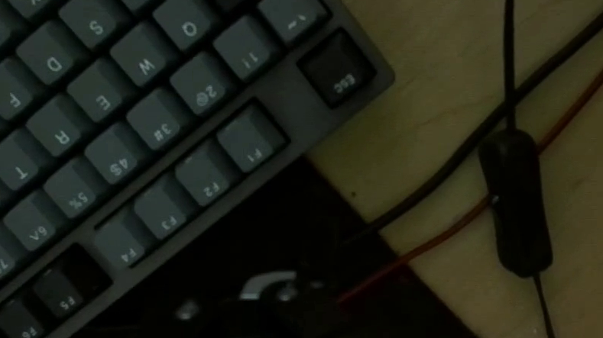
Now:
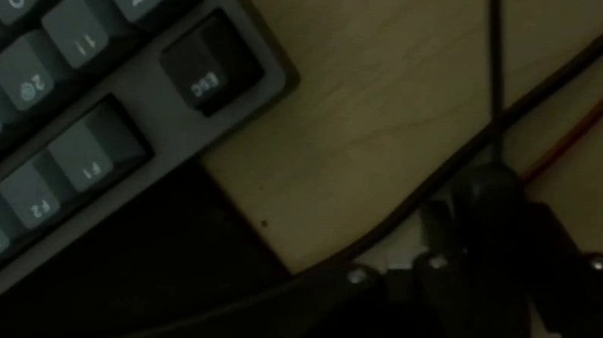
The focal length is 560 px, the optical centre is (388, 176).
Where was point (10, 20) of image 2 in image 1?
[185, 46]
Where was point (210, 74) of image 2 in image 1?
[349, 75]
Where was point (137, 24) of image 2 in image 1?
[288, 42]
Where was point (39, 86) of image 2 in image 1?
[211, 94]
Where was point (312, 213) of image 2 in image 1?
[391, 180]
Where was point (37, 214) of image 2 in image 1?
[209, 194]
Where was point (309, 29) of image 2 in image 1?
[388, 38]
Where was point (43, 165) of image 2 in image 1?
[213, 154]
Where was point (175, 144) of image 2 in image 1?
[305, 133]
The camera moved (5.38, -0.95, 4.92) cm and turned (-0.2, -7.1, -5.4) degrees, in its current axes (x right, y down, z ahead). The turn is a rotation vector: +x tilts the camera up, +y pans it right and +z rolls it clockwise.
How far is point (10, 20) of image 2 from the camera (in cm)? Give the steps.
Match in image 1: (185, 46)
Lens distortion: small
Corrected for the turn = (185, 46) rotated by (0.2, 7.1, 5.4) degrees = (273, 34)
Parallax in x = 273 − 10 = 263 px
Pixels from centre = 273 − 388 = -115 px
Depth = (focal length × move right − pixels from centre × move ahead) ÷ parallax = (560 × 5.38 − (-115) × 4.92) ÷ 263 = (3012.8 − (-565.8)) ÷ 263 = 3578.6 ÷ 263 = 13.6 cm
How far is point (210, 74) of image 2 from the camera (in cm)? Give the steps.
Match in image 1: (349, 75)
Lens distortion: small
Corrected for the turn = (349, 75) rotated by (0.2, 7.1, 5.4) degrees = (428, 73)
Parallax in x = 428 − 210 = 218 px
Pixels from centre = 428 − 388 = 40 px
Depth = (focal length × move right − pixels from centre × move ahead) ÷ parallax = (560 × 5.38 − 40 × 4.92) ÷ 218 = (3012.8 − 196.8) ÷ 218 = 2816 ÷ 218 = 12.9 cm
